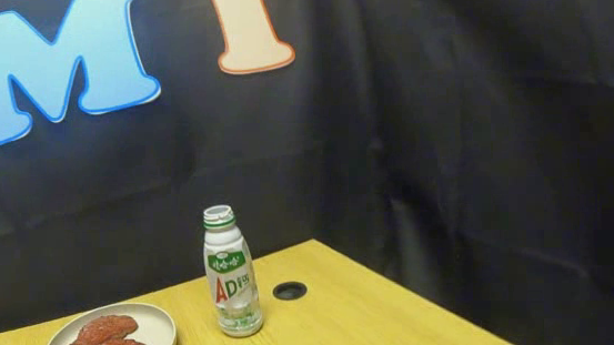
Along the viewing direction, how far away is the surface at (263, 156)?
(A) 50.1 inches (B) 29.7 inches (C) 84.5 inches
(B)
Along the viewing direction, how far away is the surface at (418, 277)?
(A) 59.4 inches (B) 33.4 inches
(B)
Along the viewing direction, how far away is the surface at (475, 276)?
(A) 19.3 inches (B) 13.7 inches (C) 27.3 inches (D) 38.6 inches
(C)
